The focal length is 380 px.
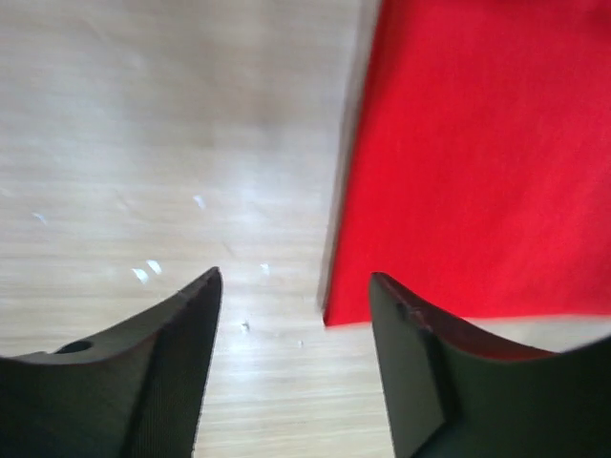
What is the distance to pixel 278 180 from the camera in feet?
0.67

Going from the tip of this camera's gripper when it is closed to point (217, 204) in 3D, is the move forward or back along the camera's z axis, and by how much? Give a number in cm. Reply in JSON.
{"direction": "forward", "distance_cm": 5.6}

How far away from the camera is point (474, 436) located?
6.8cm

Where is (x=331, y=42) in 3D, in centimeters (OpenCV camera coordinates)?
(1.2, -8.7, 17.1)

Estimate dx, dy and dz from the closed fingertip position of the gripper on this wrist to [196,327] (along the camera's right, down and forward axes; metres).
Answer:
(-0.029, 0.011, -0.038)

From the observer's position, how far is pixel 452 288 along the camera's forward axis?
257 mm

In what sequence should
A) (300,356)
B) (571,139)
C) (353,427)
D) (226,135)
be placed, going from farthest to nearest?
(353,427) → (300,356) → (571,139) → (226,135)

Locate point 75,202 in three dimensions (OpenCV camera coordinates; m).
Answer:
(-0.119, -0.015, 0.191)

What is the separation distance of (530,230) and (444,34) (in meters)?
0.14

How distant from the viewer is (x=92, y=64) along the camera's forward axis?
0.16 m

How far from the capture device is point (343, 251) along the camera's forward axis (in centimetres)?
23.2

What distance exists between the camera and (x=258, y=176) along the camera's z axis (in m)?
0.20

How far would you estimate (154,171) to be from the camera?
0.19 meters

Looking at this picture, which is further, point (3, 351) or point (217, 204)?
point (3, 351)

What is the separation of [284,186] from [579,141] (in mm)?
175

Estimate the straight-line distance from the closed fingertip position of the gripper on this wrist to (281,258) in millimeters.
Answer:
84

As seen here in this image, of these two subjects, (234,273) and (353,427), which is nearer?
(234,273)

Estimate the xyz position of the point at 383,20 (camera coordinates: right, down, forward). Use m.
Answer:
(0.035, -0.096, 0.169)

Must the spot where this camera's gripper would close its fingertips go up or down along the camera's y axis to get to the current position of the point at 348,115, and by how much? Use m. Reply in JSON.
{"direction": "up", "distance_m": 0.077}

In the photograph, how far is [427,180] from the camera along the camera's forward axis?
21.4cm

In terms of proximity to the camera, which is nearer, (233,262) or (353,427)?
(233,262)

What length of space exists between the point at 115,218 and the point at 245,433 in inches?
9.10

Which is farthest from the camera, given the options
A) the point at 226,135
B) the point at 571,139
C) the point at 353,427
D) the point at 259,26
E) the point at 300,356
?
the point at 353,427

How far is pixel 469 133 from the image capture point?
0.667ft

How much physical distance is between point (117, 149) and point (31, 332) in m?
0.14

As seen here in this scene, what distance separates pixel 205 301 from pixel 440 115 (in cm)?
15.0

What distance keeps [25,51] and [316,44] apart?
0.402 ft
